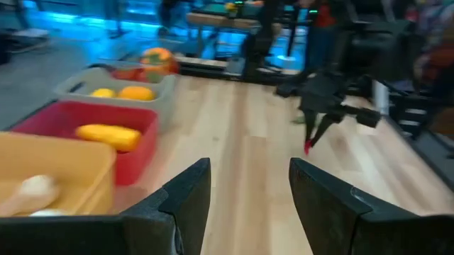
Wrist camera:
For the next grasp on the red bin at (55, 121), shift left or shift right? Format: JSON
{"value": "left"}
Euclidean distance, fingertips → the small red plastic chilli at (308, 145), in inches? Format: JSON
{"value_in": 14.1}
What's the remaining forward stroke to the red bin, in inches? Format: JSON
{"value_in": 11.0}
